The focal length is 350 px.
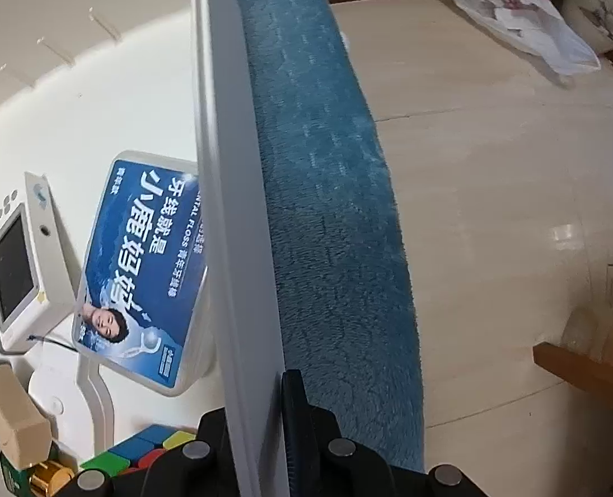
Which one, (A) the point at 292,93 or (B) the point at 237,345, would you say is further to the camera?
(A) the point at 292,93

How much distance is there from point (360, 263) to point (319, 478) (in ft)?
0.30

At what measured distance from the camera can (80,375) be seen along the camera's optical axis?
0.446 ft

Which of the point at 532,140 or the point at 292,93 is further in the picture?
the point at 532,140

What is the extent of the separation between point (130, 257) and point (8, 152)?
0.16m

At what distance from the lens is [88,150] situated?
15.8 centimetres

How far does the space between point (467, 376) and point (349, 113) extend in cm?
82.6

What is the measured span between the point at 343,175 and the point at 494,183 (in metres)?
0.82

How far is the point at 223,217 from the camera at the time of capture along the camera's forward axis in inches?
2.66

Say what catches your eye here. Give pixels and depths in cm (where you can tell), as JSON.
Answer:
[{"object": "white plastic bag", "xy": [511, 14]}, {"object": "colour cube", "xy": [148, 450]}, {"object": "blue floss box", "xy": [143, 272], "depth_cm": 11.6}, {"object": "beige block", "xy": [12, 417], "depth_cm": 11.2}]

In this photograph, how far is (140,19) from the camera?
5.97 inches

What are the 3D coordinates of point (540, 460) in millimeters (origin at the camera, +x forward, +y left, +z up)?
(734, -757, -608)

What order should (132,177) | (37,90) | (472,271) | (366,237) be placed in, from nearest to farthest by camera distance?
1. (132,177)
2. (366,237)
3. (37,90)
4. (472,271)

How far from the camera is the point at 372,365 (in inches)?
5.57

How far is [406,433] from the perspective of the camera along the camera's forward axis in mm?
140

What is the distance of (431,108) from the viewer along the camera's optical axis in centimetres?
81.9

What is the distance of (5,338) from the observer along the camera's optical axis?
121mm

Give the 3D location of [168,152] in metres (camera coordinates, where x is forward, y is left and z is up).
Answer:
(0.153, 0.065, 0.048)
